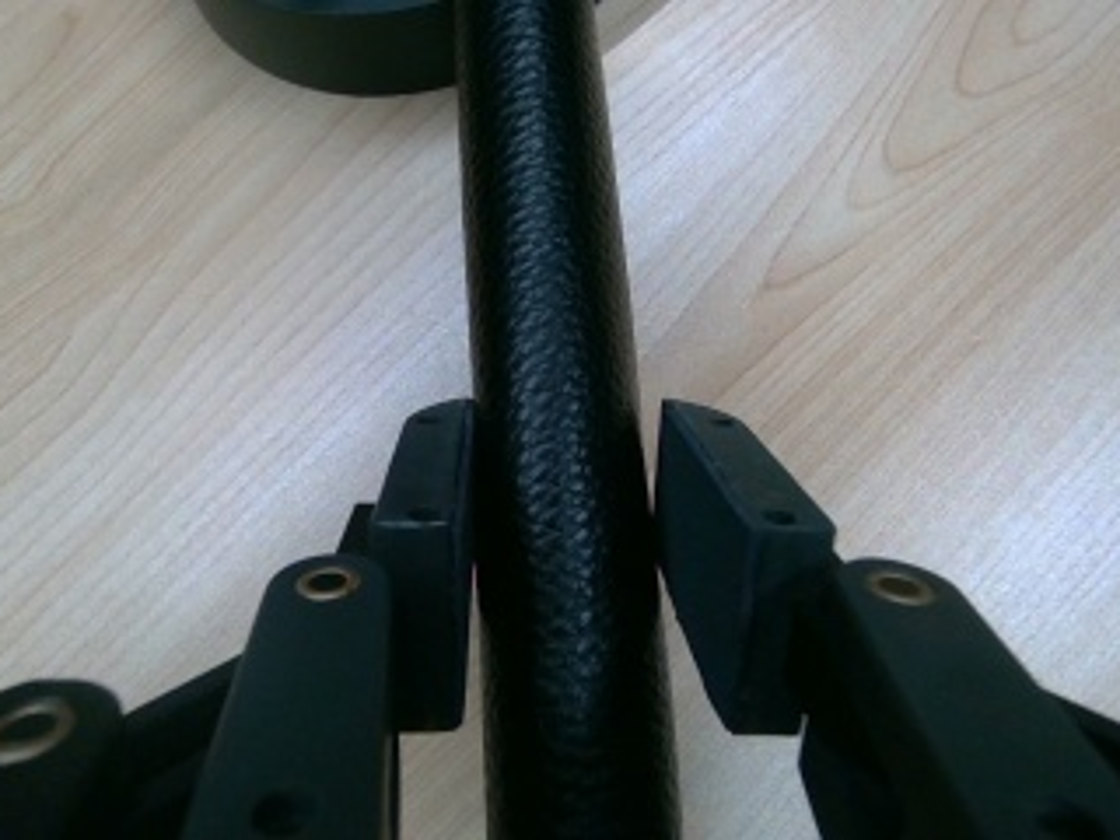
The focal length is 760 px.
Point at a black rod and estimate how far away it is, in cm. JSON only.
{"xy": [579, 740], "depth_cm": 8.5}
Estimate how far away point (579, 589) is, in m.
0.09
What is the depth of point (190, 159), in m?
0.22
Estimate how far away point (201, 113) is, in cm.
22.5
